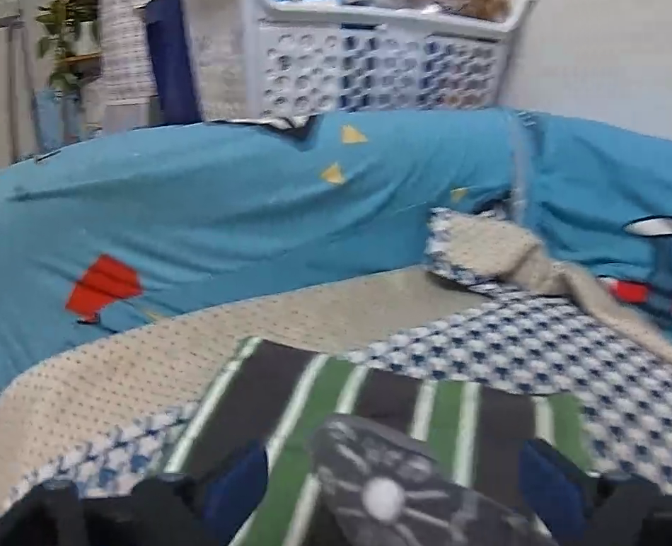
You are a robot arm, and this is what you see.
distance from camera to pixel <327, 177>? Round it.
0.43 meters.

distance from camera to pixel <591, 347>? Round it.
0.42 meters.

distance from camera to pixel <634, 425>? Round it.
0.33 meters.

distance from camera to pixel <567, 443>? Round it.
0.29 meters.

